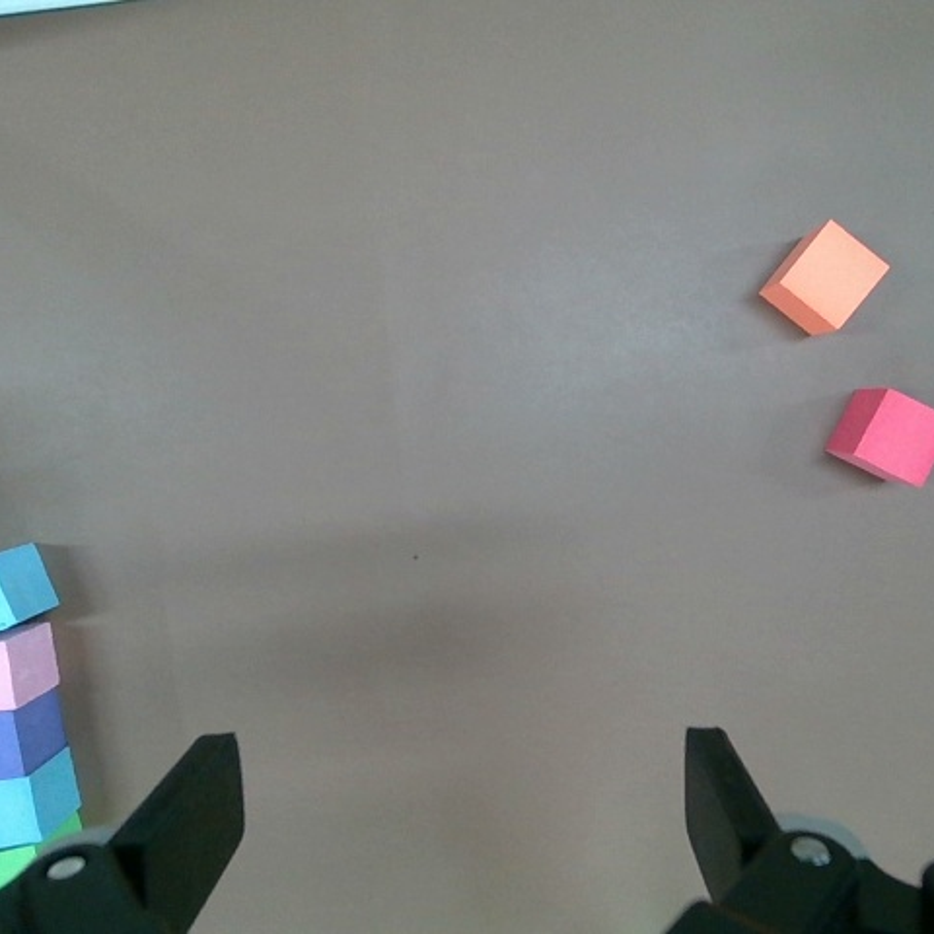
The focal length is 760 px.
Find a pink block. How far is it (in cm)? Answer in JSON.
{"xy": [892, 436], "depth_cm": 59.7}
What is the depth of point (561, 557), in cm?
67.0
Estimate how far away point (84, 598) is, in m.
0.68
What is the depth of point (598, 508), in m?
0.67
